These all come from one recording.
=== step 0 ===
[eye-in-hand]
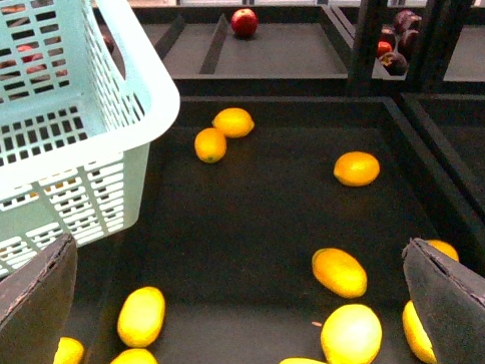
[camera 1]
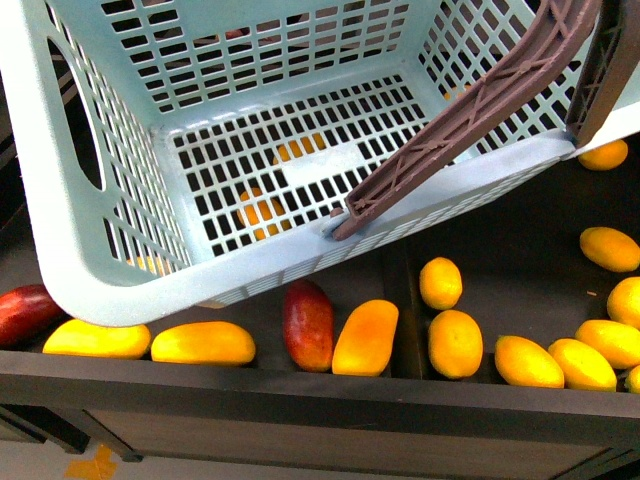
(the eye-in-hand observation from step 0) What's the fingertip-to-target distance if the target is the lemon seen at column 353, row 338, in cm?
The lemon seen at column 353, row 338 is 44.1 centimetres away.
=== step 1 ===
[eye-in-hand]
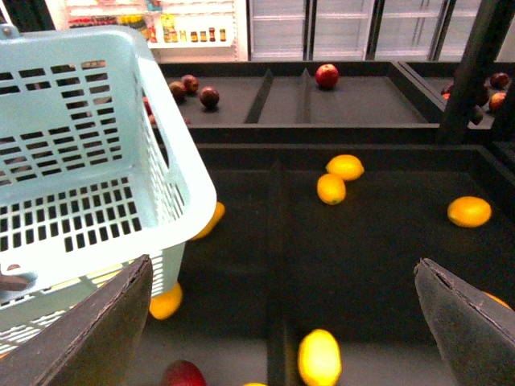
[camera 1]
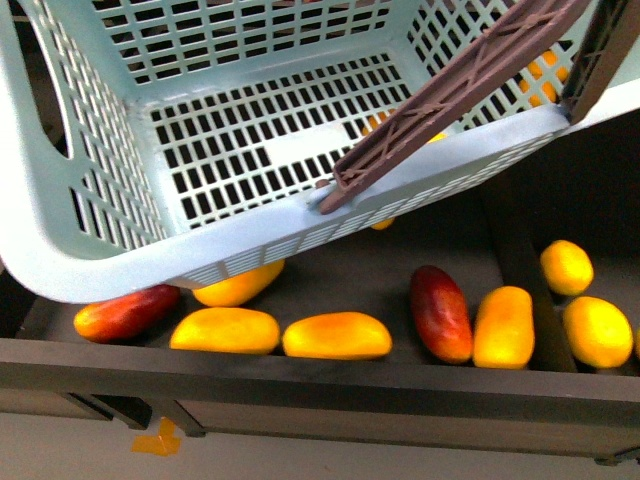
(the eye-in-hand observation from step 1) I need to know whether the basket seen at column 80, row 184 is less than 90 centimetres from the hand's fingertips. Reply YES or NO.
YES
